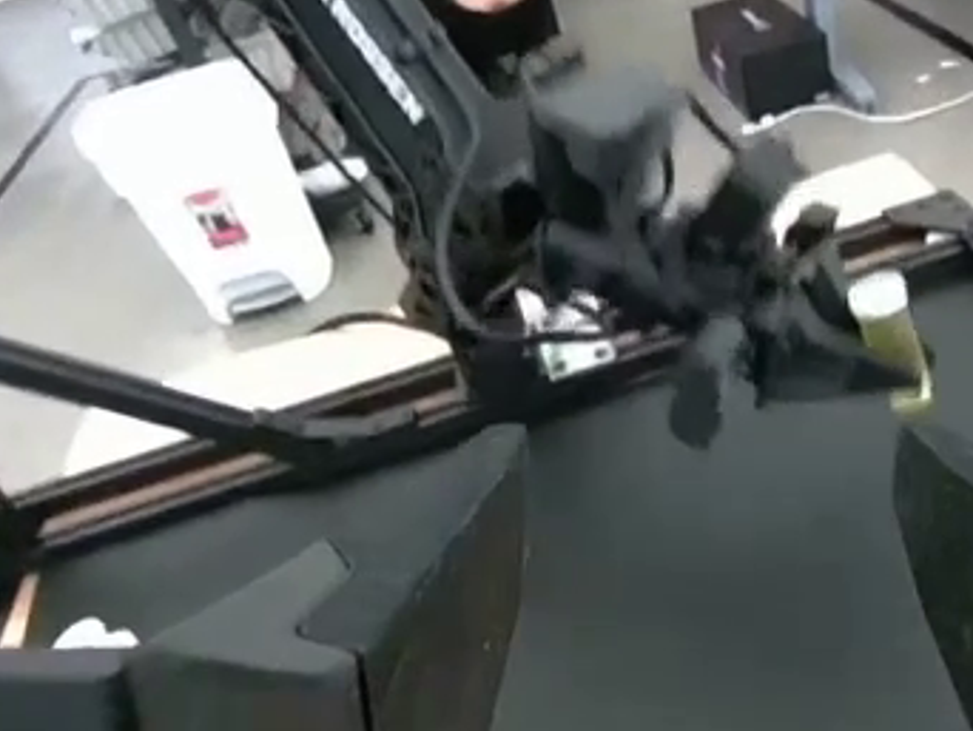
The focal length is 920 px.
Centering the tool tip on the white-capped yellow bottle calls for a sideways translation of 113 millimetres right.
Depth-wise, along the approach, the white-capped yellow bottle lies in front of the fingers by 319 millimetres.
